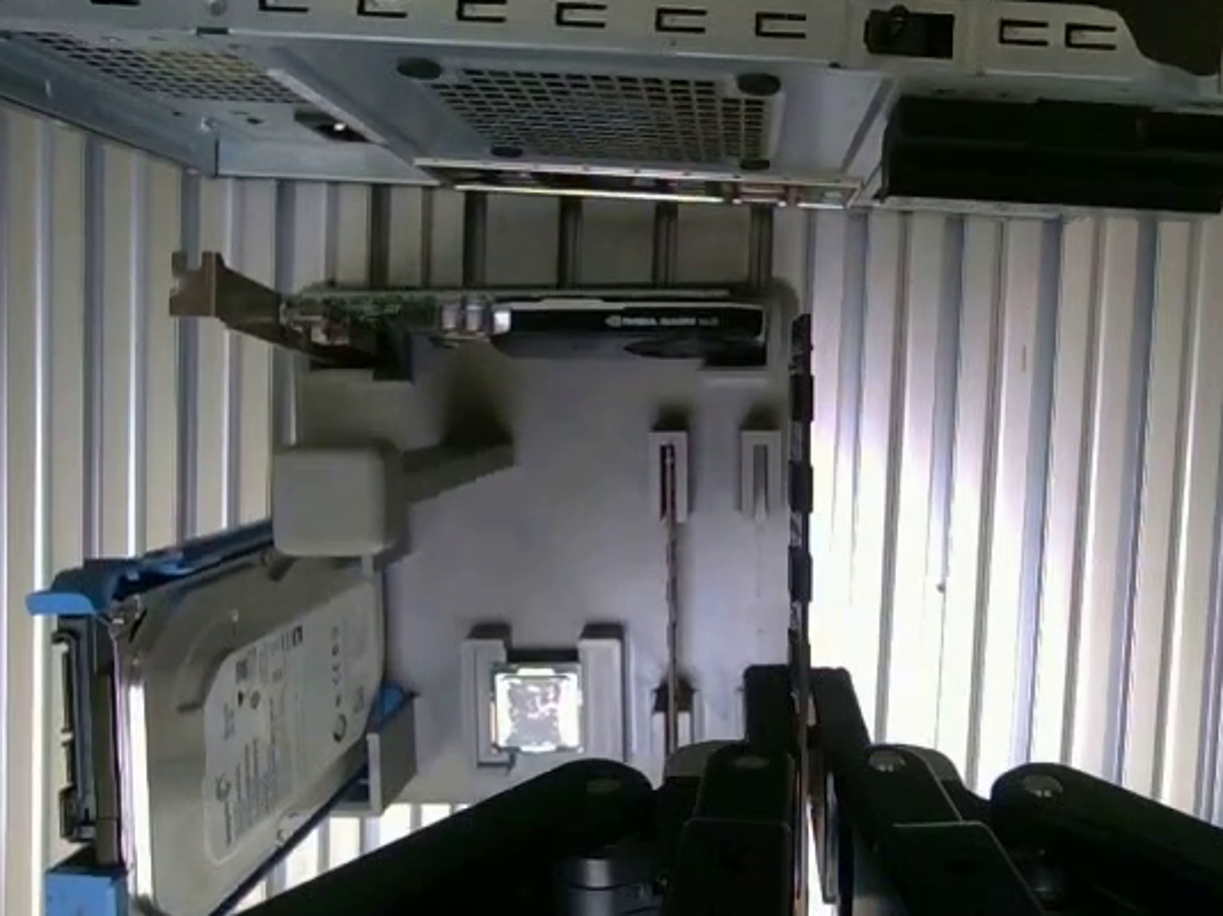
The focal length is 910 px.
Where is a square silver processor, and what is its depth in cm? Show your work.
Location: (537, 697)
Endpoints: (493, 708), (580, 708)
Apparent span = 580 - 493 = 87 px
Physical span: about 3.5 cm
Depth = focal length * physical span / apparent span = 910 * 3.5 / 87 = 36.6 cm
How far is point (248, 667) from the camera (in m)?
0.27
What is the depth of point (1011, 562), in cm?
37.9
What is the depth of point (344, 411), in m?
0.37
